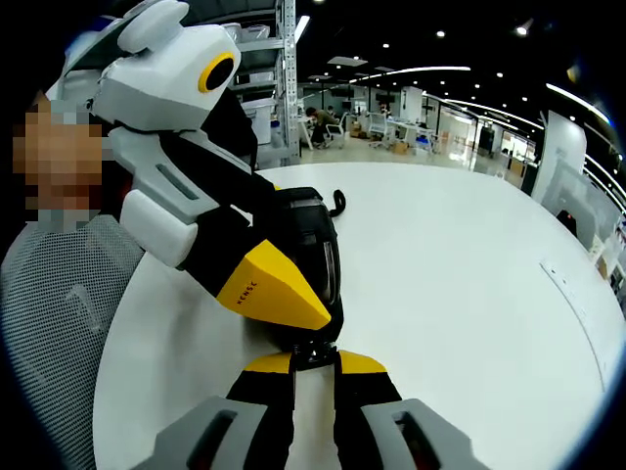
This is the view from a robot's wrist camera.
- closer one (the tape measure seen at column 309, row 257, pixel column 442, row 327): tape measure seen at column 309, row 257
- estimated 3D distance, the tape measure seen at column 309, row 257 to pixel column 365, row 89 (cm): 648
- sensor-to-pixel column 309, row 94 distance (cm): 458
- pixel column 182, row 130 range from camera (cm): 9
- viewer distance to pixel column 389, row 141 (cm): 387
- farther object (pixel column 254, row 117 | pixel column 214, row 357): pixel column 254, row 117
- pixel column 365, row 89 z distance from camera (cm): 447
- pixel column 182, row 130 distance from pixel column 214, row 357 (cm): 15
